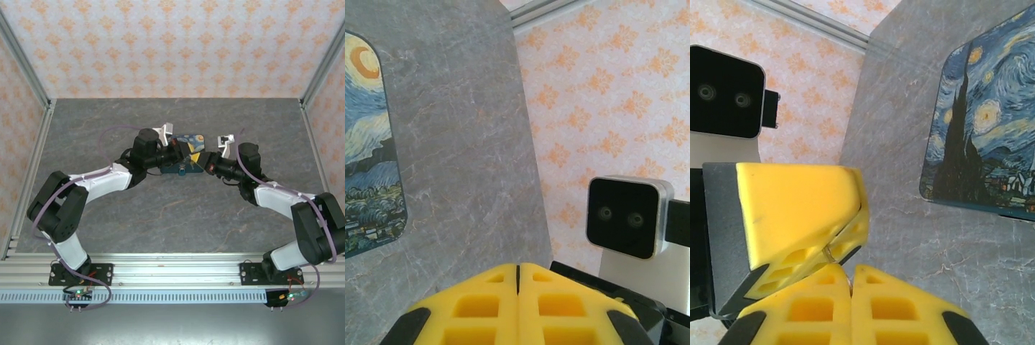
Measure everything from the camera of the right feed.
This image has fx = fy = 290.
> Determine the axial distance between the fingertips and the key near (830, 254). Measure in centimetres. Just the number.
0.9
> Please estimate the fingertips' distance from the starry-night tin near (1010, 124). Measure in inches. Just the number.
5.2
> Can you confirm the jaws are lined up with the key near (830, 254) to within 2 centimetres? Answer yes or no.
yes
